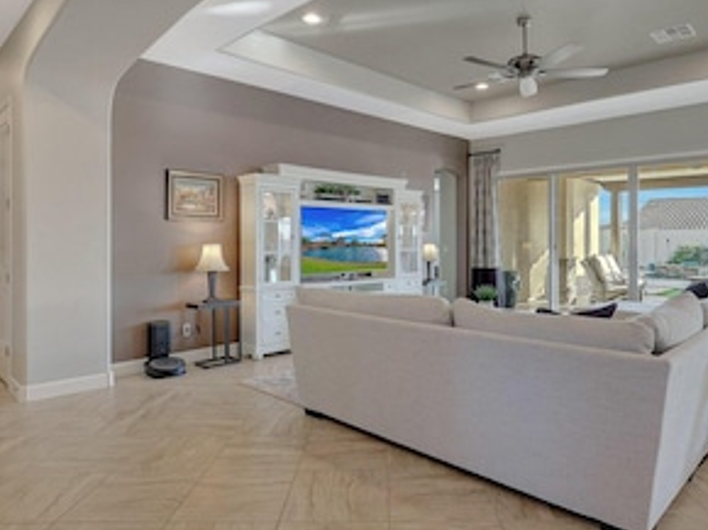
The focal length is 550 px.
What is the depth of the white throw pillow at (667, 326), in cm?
234.0
